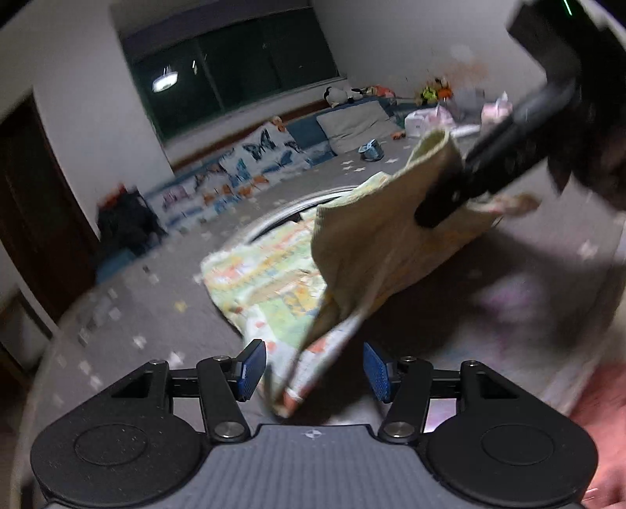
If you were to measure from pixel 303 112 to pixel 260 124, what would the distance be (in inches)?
16.85

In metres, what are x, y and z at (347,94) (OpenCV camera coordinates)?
(0.279, -1.567, 2.151)

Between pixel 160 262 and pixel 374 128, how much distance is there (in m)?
2.072

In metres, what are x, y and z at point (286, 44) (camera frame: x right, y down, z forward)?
(-0.303, -2.501, 2.395)

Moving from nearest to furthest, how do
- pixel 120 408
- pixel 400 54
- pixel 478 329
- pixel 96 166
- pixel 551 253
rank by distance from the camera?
1. pixel 120 408
2. pixel 478 329
3. pixel 551 253
4. pixel 96 166
5. pixel 400 54

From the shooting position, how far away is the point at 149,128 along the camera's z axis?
1680mm

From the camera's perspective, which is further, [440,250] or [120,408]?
[440,250]

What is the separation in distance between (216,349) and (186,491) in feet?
0.774

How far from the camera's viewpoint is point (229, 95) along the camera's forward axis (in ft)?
7.940

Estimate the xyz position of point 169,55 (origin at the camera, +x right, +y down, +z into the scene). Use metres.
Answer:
(-1.408, -2.145, 1.940)

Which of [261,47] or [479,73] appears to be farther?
[261,47]

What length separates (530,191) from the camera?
0.969 ft

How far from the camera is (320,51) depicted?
2563 mm

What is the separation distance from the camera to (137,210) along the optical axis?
1.574 m

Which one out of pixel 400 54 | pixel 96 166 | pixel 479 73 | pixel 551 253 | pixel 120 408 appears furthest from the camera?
pixel 400 54

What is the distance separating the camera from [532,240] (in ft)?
0.737

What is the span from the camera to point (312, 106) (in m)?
2.326

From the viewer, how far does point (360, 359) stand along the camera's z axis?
7.81 inches

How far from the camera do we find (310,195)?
1.721ft

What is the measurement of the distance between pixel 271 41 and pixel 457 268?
129.55 inches

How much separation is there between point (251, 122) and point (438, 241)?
2.706 meters

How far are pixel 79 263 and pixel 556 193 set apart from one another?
2.673m

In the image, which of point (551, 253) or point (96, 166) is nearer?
point (551, 253)
